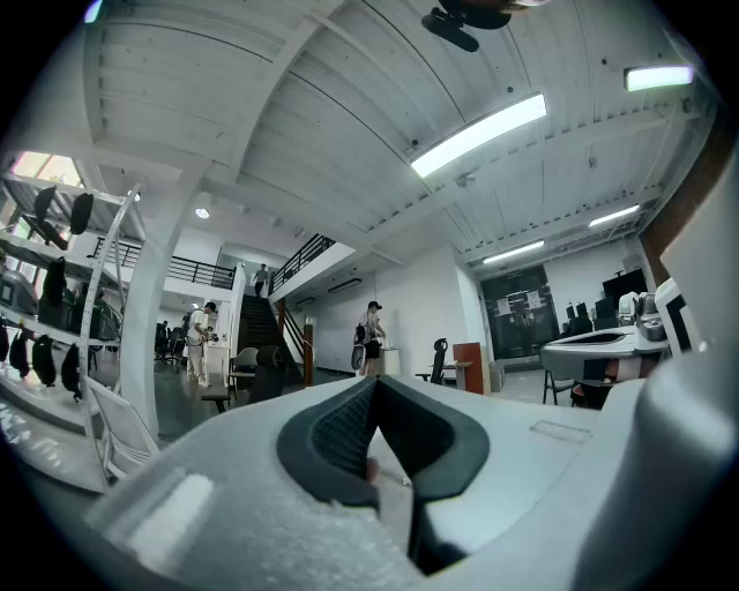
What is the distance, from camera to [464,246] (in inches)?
128.78

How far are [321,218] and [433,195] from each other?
1479mm

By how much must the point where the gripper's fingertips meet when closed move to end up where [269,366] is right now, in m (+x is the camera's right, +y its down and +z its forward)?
(-0.800, 0.545, 1.061)

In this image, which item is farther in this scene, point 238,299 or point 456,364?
point 238,299

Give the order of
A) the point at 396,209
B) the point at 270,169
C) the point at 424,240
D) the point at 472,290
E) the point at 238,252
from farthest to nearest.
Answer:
1. the point at 238,252
2. the point at 472,290
3. the point at 424,240
4. the point at 396,209
5. the point at 270,169

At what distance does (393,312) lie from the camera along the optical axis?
144.14 inches

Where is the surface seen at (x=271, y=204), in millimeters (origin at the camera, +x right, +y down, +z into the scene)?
(-1124, -958, 1687)

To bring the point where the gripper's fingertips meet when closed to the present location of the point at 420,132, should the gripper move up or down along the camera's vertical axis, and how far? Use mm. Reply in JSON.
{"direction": "up", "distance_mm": 1510}

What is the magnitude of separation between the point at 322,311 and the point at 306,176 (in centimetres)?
404.1

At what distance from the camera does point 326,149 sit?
1.384 meters

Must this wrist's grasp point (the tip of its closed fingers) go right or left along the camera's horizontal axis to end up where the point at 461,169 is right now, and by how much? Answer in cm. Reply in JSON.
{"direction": "right", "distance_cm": 100.9}

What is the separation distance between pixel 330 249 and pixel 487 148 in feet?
9.942

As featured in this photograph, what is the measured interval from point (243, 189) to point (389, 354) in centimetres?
329.0

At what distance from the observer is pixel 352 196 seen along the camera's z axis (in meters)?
2.041

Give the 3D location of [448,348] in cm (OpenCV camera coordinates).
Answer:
(132.3, 100.7, 276.0)

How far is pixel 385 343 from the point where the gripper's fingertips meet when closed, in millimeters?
3626

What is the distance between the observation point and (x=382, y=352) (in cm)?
318.5

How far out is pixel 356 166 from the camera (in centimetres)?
161.4

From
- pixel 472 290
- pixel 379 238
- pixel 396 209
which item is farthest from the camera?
pixel 472 290

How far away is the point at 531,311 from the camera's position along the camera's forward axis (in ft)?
11.211

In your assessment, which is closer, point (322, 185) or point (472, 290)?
point (322, 185)

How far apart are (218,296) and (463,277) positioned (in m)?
5.517

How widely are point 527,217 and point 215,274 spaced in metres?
7.027

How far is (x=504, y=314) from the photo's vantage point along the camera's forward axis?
3.905 meters

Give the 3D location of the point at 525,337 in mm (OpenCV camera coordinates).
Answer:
(3847, 1201, 3407)

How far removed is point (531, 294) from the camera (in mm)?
3475

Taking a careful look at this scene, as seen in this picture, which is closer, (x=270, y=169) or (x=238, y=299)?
(x=270, y=169)
